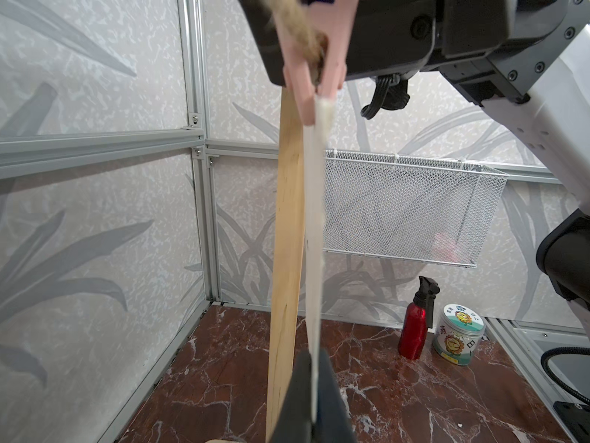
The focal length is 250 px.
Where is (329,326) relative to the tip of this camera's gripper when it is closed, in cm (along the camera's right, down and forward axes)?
(7.7, 18.7, 49.8)

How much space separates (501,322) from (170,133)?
0.879m

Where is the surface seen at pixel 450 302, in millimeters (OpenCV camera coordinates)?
(418, 202, 635)

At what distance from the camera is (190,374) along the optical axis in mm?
476

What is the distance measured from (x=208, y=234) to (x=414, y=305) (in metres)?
0.502

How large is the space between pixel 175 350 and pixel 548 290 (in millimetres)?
892

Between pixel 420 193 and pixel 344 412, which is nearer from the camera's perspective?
pixel 344 412

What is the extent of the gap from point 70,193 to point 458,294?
0.798 meters

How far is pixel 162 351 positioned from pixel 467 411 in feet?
1.946

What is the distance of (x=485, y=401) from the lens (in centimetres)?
43.7

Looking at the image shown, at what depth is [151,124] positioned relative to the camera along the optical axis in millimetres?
452

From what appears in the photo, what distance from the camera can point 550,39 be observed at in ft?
0.481

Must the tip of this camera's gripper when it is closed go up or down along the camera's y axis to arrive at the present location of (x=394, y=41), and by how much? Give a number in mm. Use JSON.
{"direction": "up", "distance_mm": 118}

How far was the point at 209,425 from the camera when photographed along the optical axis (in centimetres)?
40.0

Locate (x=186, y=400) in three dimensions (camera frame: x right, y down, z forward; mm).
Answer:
(-180, 283, 434)

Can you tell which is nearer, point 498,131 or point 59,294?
point 59,294

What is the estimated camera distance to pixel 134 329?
46.1 centimetres

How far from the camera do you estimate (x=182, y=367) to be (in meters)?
0.491

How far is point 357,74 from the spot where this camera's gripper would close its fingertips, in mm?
113

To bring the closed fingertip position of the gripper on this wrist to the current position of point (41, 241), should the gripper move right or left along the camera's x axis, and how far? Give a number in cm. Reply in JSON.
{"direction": "left", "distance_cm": 29.5}

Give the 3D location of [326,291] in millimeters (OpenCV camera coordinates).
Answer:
(89, 181, 681)

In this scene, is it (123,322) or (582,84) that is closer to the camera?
(582,84)

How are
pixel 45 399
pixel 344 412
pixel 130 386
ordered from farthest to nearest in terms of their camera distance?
1. pixel 130 386
2. pixel 45 399
3. pixel 344 412

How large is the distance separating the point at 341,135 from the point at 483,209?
326 mm

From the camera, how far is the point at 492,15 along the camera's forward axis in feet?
0.247

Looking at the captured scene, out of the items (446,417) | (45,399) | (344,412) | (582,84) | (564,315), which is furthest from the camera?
(564,315)

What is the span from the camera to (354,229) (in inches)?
23.36
